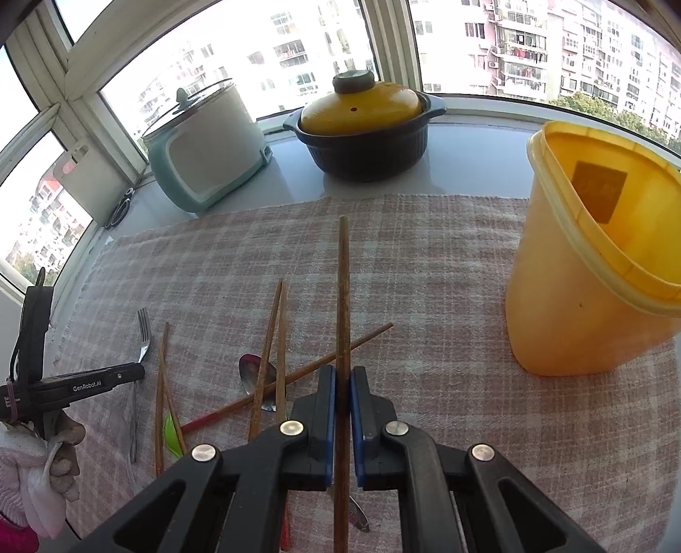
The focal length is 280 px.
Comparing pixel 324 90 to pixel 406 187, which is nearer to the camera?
pixel 406 187

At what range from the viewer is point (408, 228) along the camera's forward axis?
0.871ft

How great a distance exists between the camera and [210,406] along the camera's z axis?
0.685 ft

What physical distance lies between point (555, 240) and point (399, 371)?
13.8 centimetres

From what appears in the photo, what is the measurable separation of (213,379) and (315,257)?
0.496 feet

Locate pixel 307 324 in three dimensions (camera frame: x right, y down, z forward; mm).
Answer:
(-27, 40, 233)

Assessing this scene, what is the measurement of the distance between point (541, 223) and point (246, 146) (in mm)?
385

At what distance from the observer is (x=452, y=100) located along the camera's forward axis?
387 millimetres

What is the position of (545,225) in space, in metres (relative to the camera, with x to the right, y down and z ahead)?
(0.094, -0.025, 0.103)

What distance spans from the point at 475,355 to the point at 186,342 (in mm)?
267

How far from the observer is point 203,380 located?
8.83 inches

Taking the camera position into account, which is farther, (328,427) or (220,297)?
(220,297)

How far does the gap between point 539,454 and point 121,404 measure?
16.08 inches

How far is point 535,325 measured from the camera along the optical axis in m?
0.134

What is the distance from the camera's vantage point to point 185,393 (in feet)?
0.722

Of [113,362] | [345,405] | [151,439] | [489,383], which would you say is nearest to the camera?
[345,405]

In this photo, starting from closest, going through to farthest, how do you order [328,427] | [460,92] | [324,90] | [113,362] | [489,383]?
[328,427] < [489,383] < [113,362] < [460,92] < [324,90]

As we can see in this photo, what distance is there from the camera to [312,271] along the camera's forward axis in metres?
0.263

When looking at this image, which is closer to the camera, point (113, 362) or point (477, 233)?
point (477, 233)

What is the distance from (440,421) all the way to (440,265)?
12.8 centimetres

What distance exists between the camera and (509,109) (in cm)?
35.4

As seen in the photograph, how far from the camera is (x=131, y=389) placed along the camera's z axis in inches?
9.33

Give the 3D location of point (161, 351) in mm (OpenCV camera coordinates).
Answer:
(-195, 77, 254)
